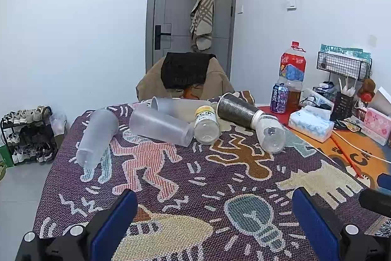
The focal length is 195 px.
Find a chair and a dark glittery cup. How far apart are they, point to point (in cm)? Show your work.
Chair: pixel (152, 83), depth ≈ 113.3 cm
Dark glittery cup: pixel (237, 111), depth ≈ 58.0 cm
Offset across the image ≈ 52.0 cm
Depth offset = 113.3 - 58.0 = 55.3 cm
Distance = √(offset across the image² + depth offset²) = √(52.0² + 55.3²) = 75.9 cm
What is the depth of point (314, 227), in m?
0.080
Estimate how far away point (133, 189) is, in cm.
32.9
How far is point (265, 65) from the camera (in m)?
1.511
